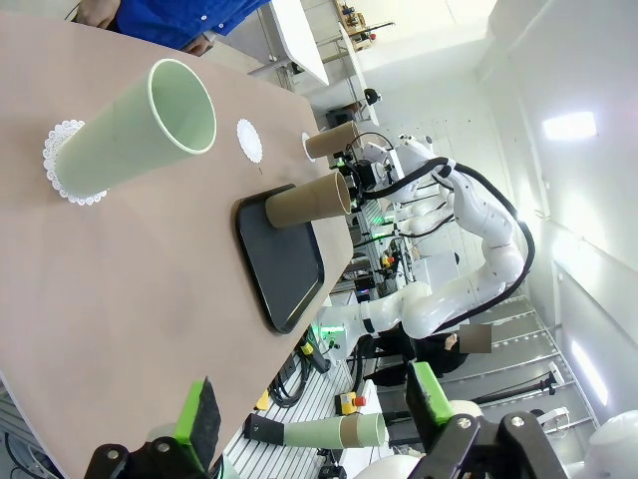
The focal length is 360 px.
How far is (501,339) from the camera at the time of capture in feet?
12.49

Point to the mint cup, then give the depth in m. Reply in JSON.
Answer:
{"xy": [141, 125], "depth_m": 0.234}

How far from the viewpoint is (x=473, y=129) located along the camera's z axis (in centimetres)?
442.9

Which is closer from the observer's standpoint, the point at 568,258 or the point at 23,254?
the point at 23,254

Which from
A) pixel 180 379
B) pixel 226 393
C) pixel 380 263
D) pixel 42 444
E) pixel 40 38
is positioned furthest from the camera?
pixel 380 263

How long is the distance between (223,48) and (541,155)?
341.6 centimetres

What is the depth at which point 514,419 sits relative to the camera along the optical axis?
8.4 centimetres

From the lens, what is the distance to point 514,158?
4147 millimetres

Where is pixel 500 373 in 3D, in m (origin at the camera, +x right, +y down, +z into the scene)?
(2.020, 1.359, 3.367)

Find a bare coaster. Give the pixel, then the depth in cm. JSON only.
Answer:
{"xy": [250, 140], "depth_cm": 72.0}

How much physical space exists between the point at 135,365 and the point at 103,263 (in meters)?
0.11

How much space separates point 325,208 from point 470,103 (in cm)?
467.6

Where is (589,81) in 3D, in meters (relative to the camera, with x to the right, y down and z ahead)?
(2.300, -1.377, 2.139)

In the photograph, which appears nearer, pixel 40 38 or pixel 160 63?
pixel 160 63

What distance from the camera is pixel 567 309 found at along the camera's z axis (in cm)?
339.0

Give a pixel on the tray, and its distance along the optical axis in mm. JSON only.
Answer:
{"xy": [284, 264], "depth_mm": 747}

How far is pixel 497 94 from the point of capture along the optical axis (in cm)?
415.9

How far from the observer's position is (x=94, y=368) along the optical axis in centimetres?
29.3

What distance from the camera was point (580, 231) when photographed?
9.456 feet

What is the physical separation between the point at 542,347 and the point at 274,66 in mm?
3898
